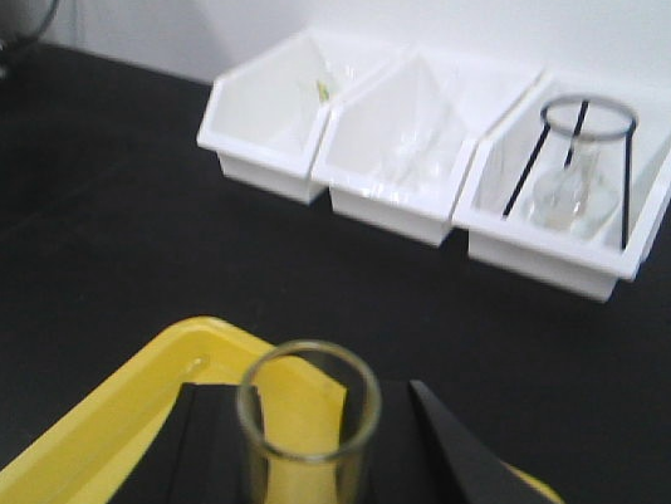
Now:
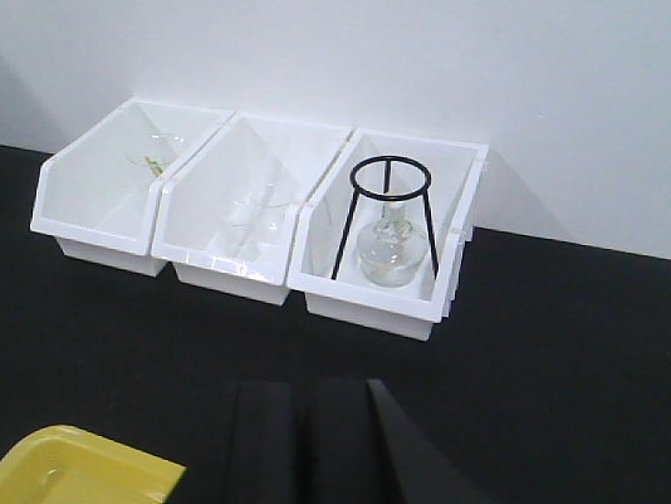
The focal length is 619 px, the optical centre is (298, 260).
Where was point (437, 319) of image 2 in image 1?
[627, 275]
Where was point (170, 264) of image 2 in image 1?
[327, 191]
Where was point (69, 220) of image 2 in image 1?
[235, 135]
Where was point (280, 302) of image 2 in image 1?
[438, 242]
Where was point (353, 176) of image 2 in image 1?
[545, 112]
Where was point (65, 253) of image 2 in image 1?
[225, 172]
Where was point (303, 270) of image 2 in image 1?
[473, 205]
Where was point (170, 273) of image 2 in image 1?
[324, 203]
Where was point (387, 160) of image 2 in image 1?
[585, 100]
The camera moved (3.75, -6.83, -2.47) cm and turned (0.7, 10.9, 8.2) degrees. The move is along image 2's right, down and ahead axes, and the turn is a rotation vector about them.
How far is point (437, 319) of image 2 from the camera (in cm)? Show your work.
In image 1: (627, 275)
Lens distortion: small
Corrected for the turn = (627, 275) rotated by (-0.7, -10.9, -8.2) degrees = (488, 246)
Disparity in y = 246 - 319 = -73 px
Pixels from centre = 246 - 260 = -14 px
Depth = (focal length * move down - pixels from centre * move ahead) / disparity = (619 * (-6.83) - (-14) * (-2.47)) / (-73) = (-4227.77 - 34.58) / (-73) = -4262.35 / (-73) = 58.4 cm
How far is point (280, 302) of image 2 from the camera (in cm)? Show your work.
In image 1: (438, 242)
Lens distortion: small
Corrected for the turn = (438, 242) rotated by (-0.7, -10.9, -8.2) degrees = (315, 239)
Disparity in y = 239 - 302 = -63 px
Pixels from centre = 239 - 260 = -21 px
Depth = (focal length * move down - pixels from centre * move ahead) / disparity = (619 * (-6.83) - (-21) * (-2.47)) / (-63) = (-4227.77 - 51.87) / (-63) = -4279.64 / (-63) = 67.9 cm
